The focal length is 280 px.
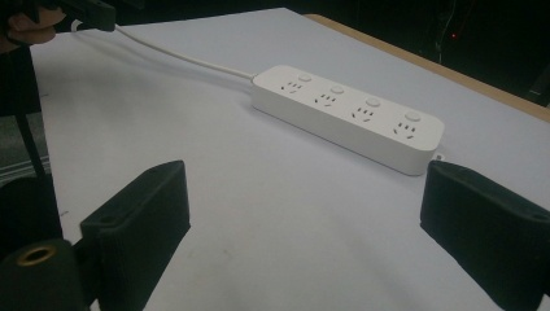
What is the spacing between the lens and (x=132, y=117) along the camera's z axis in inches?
11.74

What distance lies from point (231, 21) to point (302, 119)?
1.278 ft

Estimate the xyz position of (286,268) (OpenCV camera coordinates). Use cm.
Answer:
(0.7, 7.4, 18.3)

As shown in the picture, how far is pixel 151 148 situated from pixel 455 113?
1.176ft

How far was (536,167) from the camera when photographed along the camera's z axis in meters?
0.28

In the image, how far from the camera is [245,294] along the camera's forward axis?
169 mm

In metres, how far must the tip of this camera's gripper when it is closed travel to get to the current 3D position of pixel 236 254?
0.10

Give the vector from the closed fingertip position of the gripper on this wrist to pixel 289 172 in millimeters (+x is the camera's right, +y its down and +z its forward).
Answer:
(5, 9, 139)

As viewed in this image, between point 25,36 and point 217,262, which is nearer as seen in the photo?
point 217,262

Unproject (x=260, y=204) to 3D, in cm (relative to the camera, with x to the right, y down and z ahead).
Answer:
(-1.1, 3.9, 22.3)

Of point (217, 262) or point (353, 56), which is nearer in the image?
point (217, 262)

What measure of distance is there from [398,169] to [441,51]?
2.38 m

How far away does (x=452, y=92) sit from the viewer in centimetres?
39.6

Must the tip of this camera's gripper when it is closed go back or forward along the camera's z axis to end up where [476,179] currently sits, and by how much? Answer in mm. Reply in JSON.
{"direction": "back", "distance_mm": 33}

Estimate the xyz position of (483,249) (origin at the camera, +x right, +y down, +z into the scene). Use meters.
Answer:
(0.054, 0.024, 0.072)

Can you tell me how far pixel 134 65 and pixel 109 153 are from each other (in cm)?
19.0

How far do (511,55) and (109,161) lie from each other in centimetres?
221.0

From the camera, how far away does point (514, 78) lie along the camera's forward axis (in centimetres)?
165.1

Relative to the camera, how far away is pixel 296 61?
443mm

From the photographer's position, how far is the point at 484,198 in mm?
72

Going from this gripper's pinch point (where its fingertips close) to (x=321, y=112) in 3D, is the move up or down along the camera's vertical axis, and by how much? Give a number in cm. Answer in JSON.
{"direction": "up", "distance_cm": 4.9}

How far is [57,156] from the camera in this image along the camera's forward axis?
0.808ft

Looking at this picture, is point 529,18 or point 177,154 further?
point 529,18

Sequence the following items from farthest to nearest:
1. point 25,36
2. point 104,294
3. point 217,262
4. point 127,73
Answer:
point 127,73
point 25,36
point 217,262
point 104,294

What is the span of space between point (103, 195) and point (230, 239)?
10.7 centimetres

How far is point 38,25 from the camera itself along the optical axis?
0.30 metres

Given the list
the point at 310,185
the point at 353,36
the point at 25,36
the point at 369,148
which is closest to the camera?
the point at 310,185
